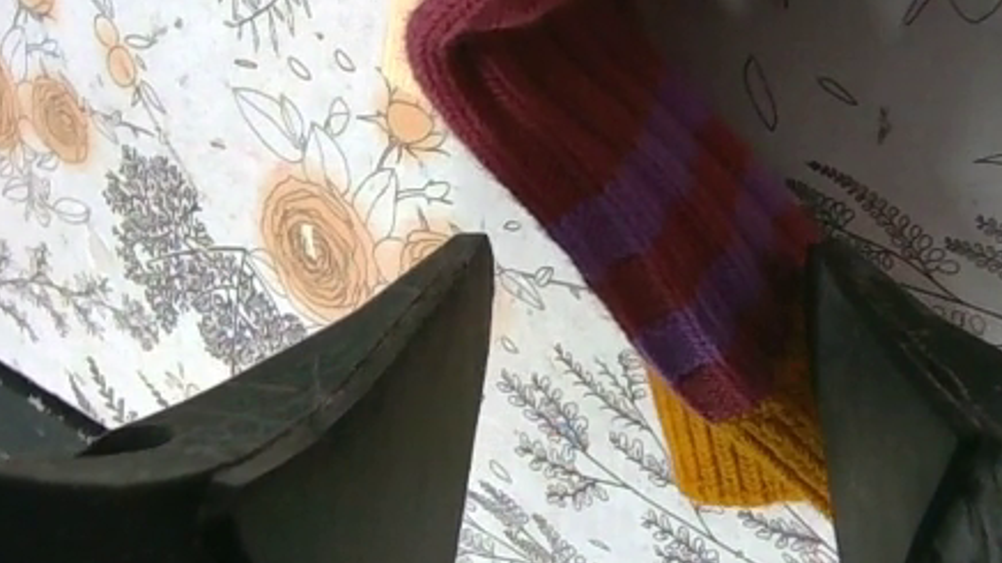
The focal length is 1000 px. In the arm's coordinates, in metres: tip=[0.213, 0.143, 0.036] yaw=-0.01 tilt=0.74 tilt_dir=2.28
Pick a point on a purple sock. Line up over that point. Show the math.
Purple sock: pixel (681, 240)
Where the gripper would land: (647, 257)
Gap right in the picture ~ 0.009 m
Gap up in the picture ~ 0.007 m
Picture right, in the arm's axes = (cos(yaw), sin(yaw)) = (cos(-0.01), sin(-0.01)) = (1.000, -0.010)
Picture up, in the arm's axes = (-sin(yaw), cos(yaw)) = (0.010, 1.000)
Move = gap right * picture right + gap up * picture up = 0.009 * (1.000, -0.010) + 0.007 * (0.010, 1.000) = (0.009, 0.007) m
Target = tip + move = (0.213, 0.143) + (0.009, 0.007) = (0.222, 0.150) m
Length of the move = sqrt(0.009**2 + 0.007**2) = 0.011 m
Lined up before moving (within 0.02 m)? 0.011 < 0.02, so yes
